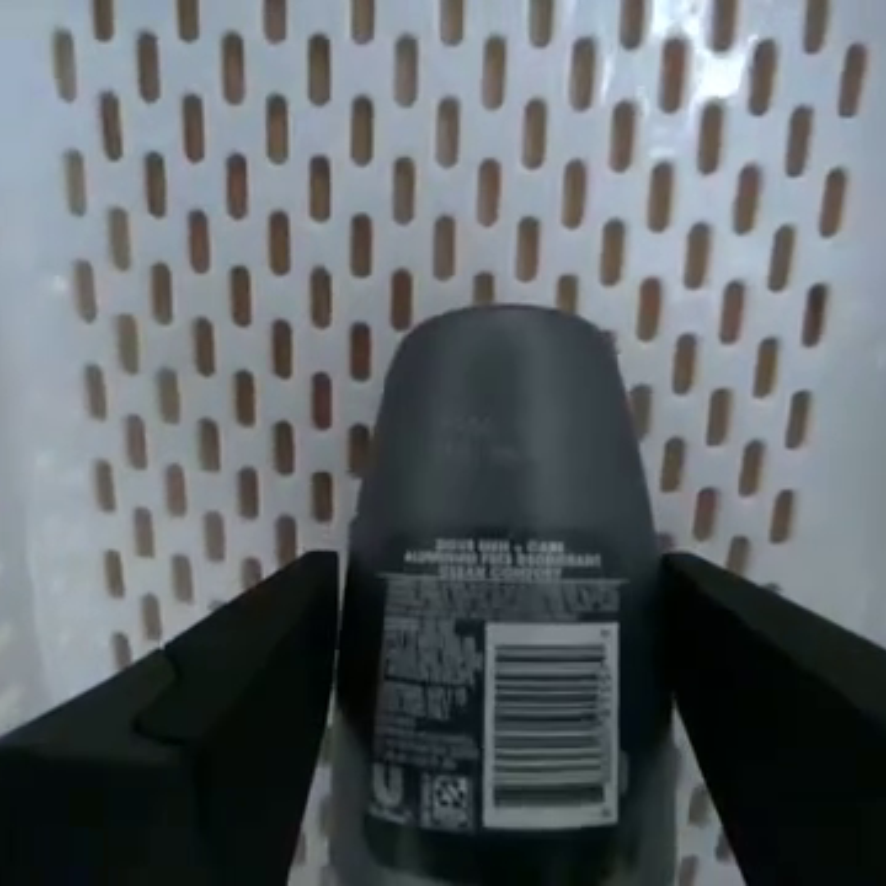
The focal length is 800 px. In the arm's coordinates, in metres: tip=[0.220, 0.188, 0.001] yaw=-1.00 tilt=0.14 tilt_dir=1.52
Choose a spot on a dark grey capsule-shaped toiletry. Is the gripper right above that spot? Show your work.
Dark grey capsule-shaped toiletry: pixel (495, 567)
Spot straight below the gripper: (501, 581)
Error right in the image ≈ -0.001 m
Error up in the image ≈ 0.011 m
Image right, in the arm's axes = (cos(yaw), sin(yaw)) = (cos(-1.00), sin(-1.00)) = (0.540, -0.841)
Image up, in the arm's axes = (-sin(yaw), cos(yaw)) = (0.841, 0.540)
Move = error right · image right + error up · image up = -0.001 · (0.540, -0.841) + 0.011 · (0.841, 0.540) = (0.009, 0.007) m
Goal = tip + move = (0.220, 0.188) + (0.009, 0.007) = (0.229, 0.195) m
Length of the move = √(0.009² + 0.007²) = 0.011 m
Lined up (within 0.02 m)? 0.011 < 0.02, so yes
